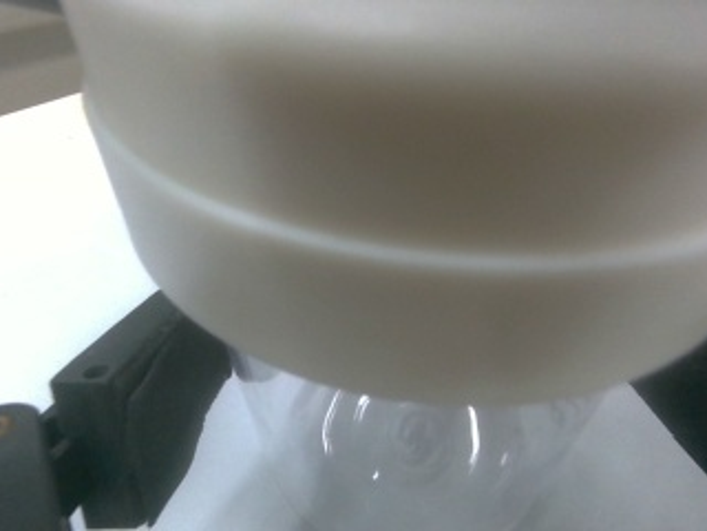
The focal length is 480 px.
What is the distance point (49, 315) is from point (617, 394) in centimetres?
18.4

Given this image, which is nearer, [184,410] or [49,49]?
[184,410]

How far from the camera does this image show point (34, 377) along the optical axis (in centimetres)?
14.9

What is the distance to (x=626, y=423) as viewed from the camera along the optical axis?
13.1 cm

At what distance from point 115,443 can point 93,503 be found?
1.0cm

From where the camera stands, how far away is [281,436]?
12.7cm

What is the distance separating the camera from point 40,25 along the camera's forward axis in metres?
1.141

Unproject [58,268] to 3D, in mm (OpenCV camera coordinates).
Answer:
(-109, 1, 183)

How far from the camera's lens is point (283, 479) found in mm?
110

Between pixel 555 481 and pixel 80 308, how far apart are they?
0.520ft

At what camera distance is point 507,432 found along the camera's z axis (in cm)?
12.9

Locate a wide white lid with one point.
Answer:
(465, 255)

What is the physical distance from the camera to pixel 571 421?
5.23 inches

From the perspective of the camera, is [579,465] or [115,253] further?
[115,253]

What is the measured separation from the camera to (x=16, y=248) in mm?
191

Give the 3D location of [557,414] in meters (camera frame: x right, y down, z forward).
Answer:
(0.059, 0.043, 0.134)

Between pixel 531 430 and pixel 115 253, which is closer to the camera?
pixel 531 430

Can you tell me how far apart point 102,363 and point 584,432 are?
0.400ft
